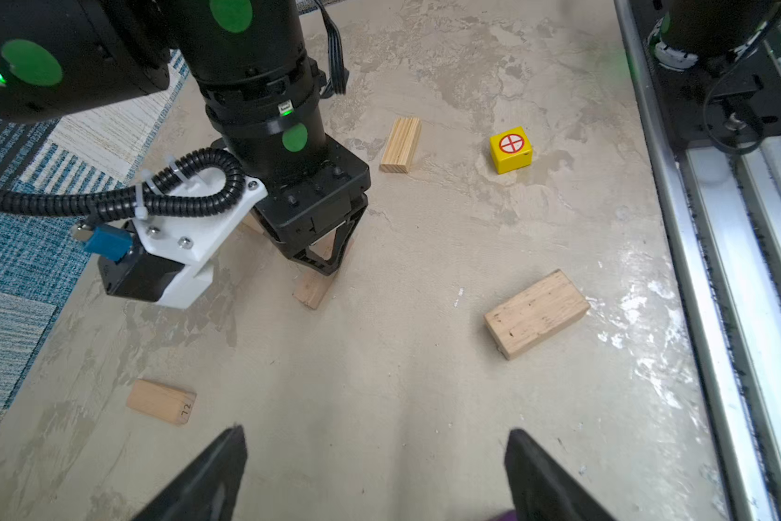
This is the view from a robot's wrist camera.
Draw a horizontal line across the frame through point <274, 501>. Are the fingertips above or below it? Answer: Above.
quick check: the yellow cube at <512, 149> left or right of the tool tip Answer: Right.
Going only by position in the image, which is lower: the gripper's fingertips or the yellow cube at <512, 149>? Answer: The gripper's fingertips.
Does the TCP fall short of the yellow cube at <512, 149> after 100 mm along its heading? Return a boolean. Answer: True
